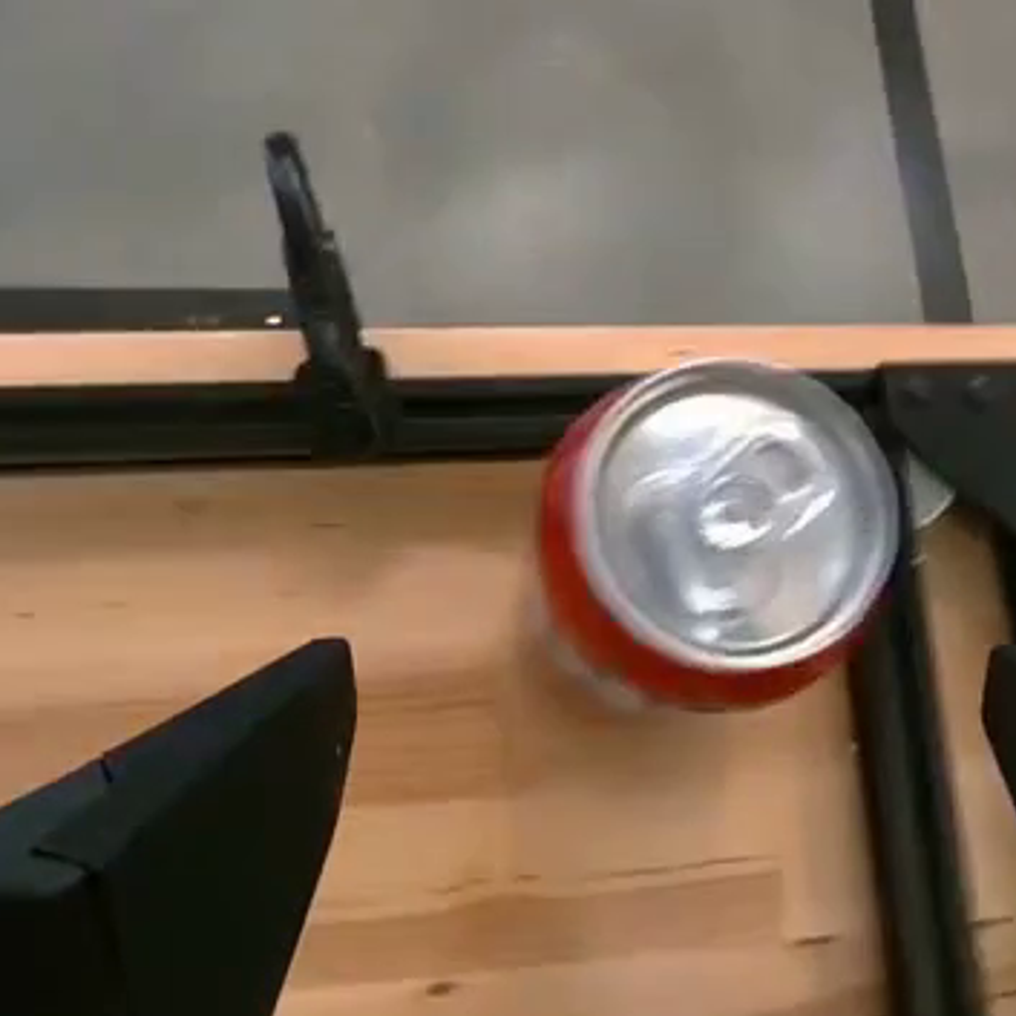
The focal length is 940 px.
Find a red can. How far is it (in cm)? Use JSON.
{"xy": [723, 562], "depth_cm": 21.8}
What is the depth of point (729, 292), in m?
1.24
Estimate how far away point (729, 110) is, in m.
1.32
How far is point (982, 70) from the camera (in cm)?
140.4
